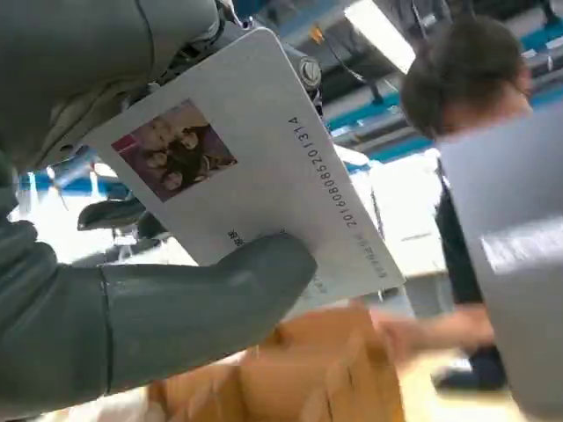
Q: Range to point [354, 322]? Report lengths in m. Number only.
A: 0.265
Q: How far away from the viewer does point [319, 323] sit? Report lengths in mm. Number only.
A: 284
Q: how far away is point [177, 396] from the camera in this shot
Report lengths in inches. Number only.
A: 12.7
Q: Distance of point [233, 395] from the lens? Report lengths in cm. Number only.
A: 26.9
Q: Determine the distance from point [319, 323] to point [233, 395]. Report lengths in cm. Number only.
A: 8.0
